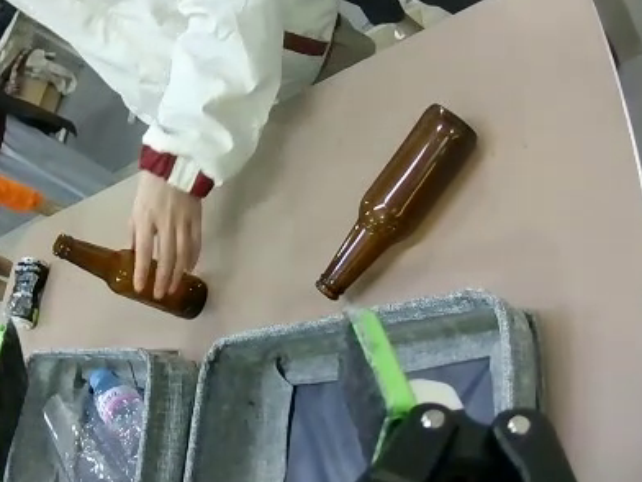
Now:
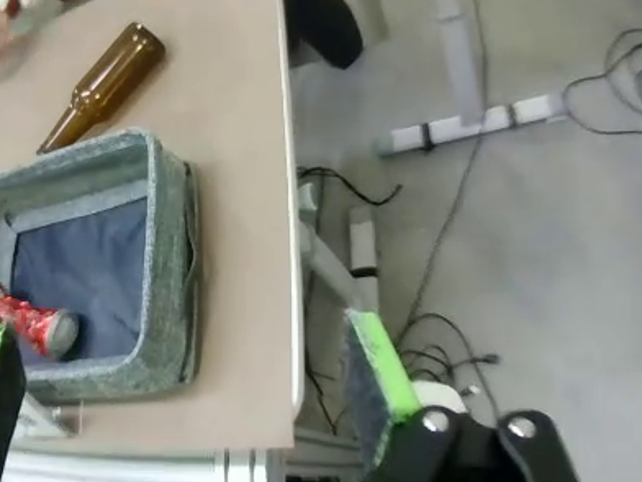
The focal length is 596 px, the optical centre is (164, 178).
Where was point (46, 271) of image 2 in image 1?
[335, 440]
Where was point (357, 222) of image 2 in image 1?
hidden
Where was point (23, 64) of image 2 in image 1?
[281, 148]
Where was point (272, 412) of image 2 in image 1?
out of view
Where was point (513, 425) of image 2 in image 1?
on the gripper
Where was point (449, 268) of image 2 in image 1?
out of view
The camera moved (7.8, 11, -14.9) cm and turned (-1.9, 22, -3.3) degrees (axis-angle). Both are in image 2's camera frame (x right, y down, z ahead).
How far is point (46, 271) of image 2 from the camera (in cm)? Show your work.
Same point in image 1: (335, 440)
Lens distortion: too large to triangulate
Estimated depth ≈ 63.8 cm
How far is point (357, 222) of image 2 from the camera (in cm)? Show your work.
Same point in image 1: hidden, so can't triangulate
Estimated depth ≈ 152.8 cm
